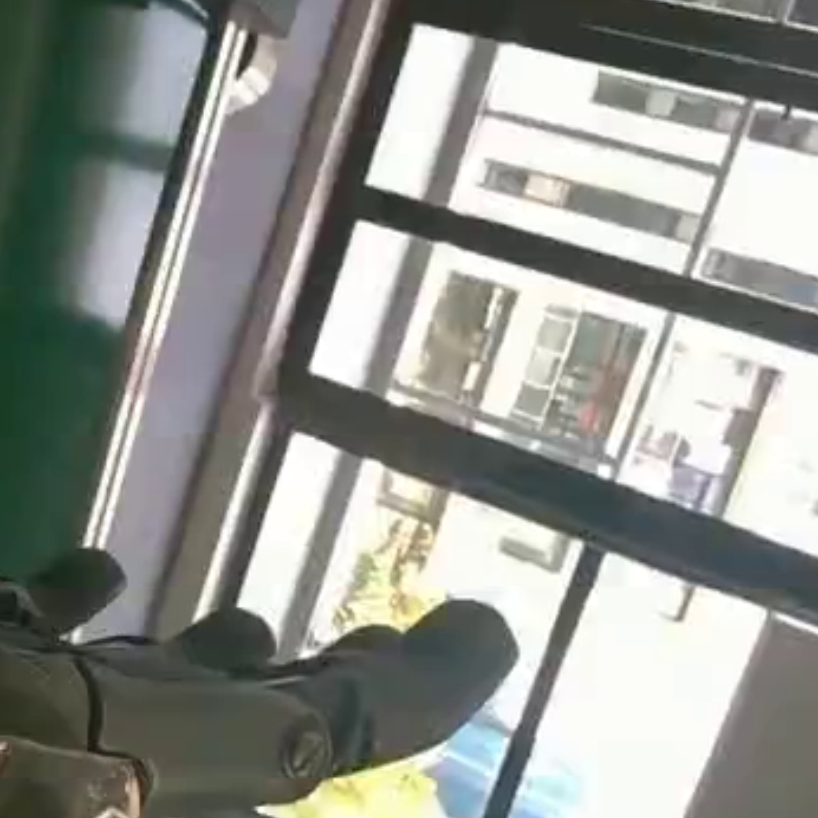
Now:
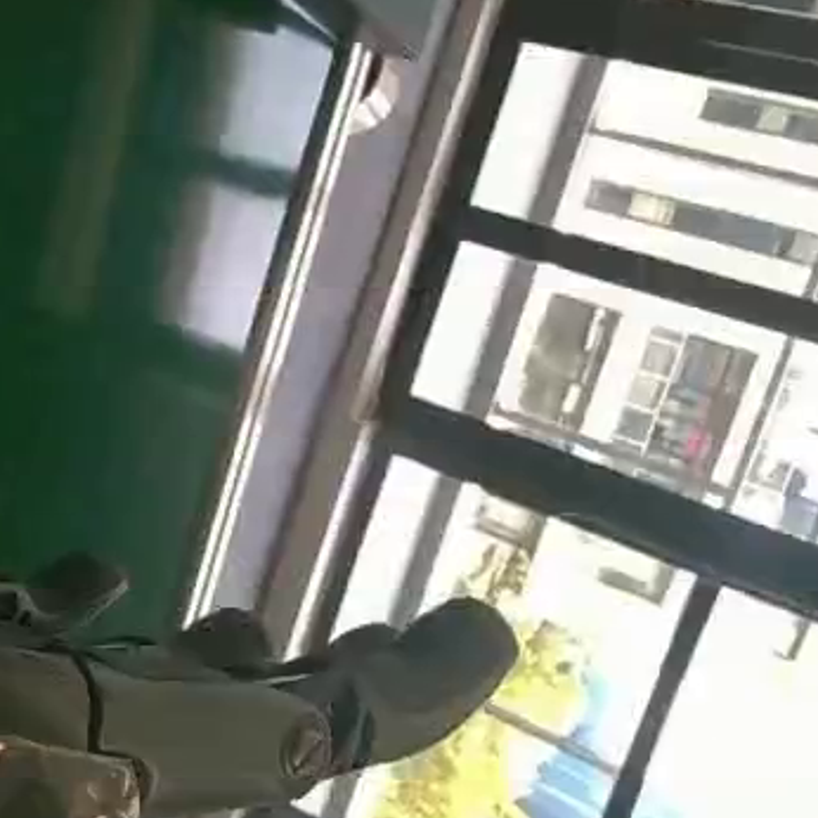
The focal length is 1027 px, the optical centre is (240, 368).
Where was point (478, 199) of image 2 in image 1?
[374, 179]
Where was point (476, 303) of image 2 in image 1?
[373, 282]
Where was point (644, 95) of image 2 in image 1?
[536, 78]
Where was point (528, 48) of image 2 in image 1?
[421, 30]
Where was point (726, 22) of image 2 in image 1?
[614, 8]
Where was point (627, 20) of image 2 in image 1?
[519, 4]
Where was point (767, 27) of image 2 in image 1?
[651, 14]
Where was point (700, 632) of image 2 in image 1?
[586, 597]
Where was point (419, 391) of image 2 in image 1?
[319, 368]
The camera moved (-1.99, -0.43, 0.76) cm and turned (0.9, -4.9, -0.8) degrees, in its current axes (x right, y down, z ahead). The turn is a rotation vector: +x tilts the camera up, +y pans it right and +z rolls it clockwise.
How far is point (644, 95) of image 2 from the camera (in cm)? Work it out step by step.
Match in image 1: (536, 78)
Lens distortion: small
Without the rotation = (536, 78) rotated by (-0.9, 4.9, 0.8) degrees = (636, 92)
Disparity in x = 636 - 644 = -8 px, too small to triangulate
Depth by eye ~ 251.3 cm
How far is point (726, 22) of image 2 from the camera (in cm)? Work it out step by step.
Match in image 1: (614, 8)
Lens distortion: small
Without the rotation = (614, 8) rotated by (-0.9, 4.9, 0.8) degrees = (720, 19)
Disparity in x = 720 - 726 = -6 px, too small to triangulate
Depth by eye ~ 237.9 cm
